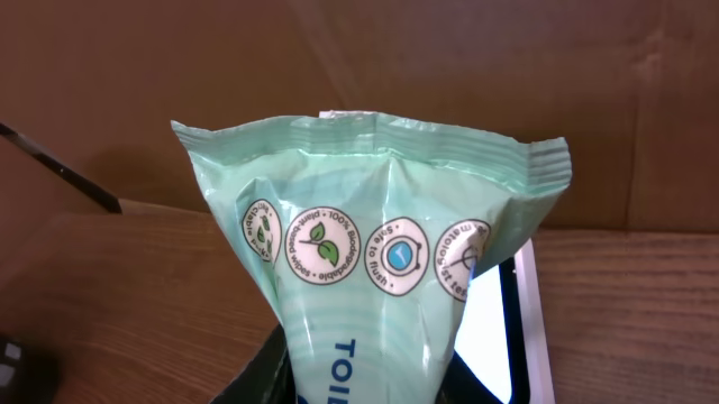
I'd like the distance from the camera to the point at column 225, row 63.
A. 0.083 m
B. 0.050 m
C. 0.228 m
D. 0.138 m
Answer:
C
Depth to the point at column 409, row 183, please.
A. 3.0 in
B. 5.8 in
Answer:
A
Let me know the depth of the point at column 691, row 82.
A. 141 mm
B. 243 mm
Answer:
A
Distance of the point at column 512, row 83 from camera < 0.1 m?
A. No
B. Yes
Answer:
A
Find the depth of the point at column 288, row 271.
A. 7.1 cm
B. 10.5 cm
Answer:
A
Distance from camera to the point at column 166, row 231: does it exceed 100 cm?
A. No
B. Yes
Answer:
A
